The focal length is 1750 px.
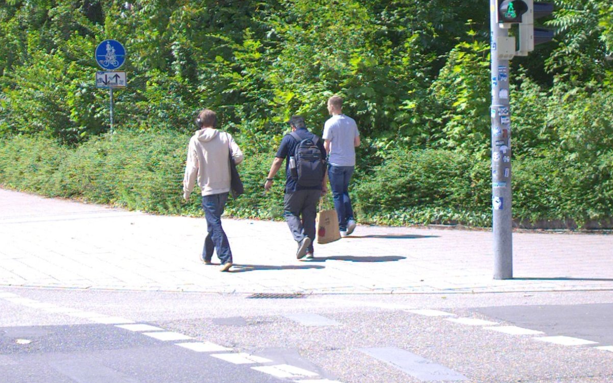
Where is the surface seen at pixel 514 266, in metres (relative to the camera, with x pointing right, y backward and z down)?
(2.12, -18.01, 0.75)

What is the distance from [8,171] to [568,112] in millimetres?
22749

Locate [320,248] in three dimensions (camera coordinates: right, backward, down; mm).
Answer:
(154, -19923, 641)

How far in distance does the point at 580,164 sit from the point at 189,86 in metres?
9.28

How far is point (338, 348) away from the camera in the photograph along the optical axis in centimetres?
1199

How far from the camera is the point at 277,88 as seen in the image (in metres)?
28.5

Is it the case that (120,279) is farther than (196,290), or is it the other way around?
(120,279)

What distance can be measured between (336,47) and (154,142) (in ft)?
19.2

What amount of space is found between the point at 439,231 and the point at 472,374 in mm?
12567

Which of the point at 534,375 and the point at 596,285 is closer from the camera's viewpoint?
the point at 534,375

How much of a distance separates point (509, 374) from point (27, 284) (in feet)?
28.4

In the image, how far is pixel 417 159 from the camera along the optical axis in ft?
80.6

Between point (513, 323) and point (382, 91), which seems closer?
point (513, 323)

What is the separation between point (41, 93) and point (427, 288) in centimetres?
2774

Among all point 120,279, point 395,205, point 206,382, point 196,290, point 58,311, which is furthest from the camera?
point 395,205

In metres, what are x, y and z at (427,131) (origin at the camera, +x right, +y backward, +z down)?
(1.74, -25.16, -0.86)

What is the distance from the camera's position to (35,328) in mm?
13398

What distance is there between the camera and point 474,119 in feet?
81.2

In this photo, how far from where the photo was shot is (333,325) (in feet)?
43.9

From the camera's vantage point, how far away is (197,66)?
105 ft

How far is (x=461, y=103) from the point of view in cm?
2541

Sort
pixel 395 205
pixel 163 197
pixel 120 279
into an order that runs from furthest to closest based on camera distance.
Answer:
pixel 163 197 > pixel 395 205 > pixel 120 279

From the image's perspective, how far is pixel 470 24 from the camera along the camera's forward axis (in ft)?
93.8
